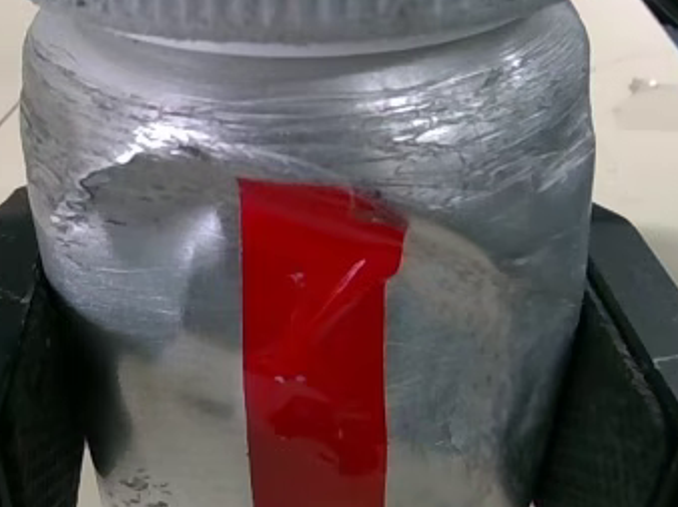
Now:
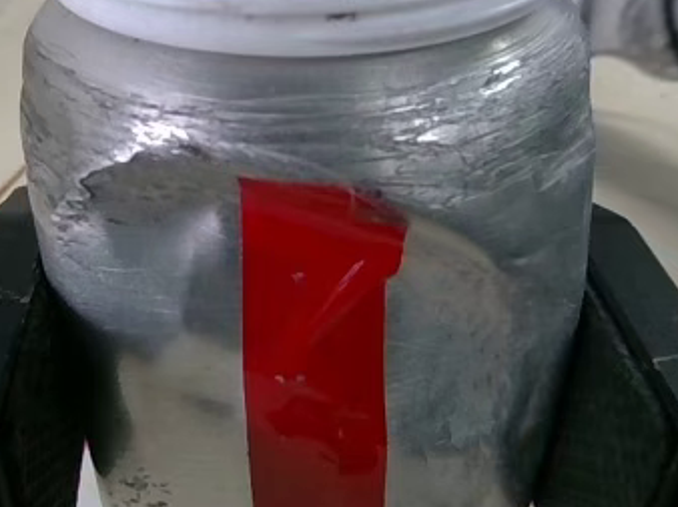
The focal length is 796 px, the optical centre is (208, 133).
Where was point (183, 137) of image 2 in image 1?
moved
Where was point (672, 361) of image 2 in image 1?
on the gripper
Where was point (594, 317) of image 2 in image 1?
on the gripper
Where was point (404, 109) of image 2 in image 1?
moved
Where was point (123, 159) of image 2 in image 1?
moved
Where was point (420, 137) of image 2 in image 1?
moved
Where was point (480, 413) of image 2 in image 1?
on the gripper
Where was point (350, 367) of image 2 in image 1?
on the gripper
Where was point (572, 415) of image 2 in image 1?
on the gripper
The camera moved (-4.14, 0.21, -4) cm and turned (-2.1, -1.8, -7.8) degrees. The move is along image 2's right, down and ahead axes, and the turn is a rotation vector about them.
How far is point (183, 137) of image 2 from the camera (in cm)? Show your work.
Same point in image 1: it moved, so can't triangulate
Depth ~ 5.8 cm
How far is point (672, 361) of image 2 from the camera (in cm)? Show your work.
Same point in image 1: it moves with the camera, so can't triangulate
Depth ~ 6.1 cm
